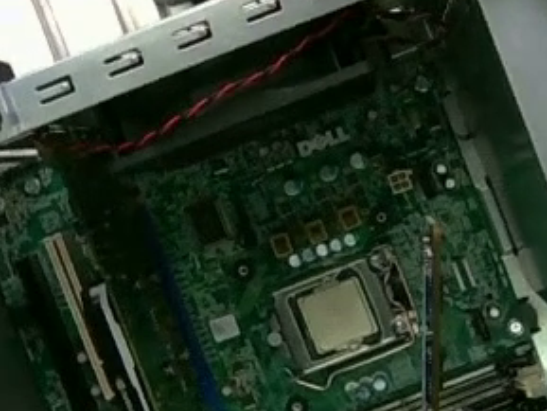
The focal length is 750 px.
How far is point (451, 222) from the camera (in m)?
0.380
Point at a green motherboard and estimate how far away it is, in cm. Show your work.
Pixel: (216, 307)
Opposite edges: (43, 392), (500, 263)
Size in pixels = √((500 − 43)² + (392 − 263)²) = 475 px
True size ≈ 24.1 cm
Depth = focal length × true size ÷ size in pixels = 750 × 24.1 ÷ 475 = 38.1 cm
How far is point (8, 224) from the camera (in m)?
0.378
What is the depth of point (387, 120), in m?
0.379
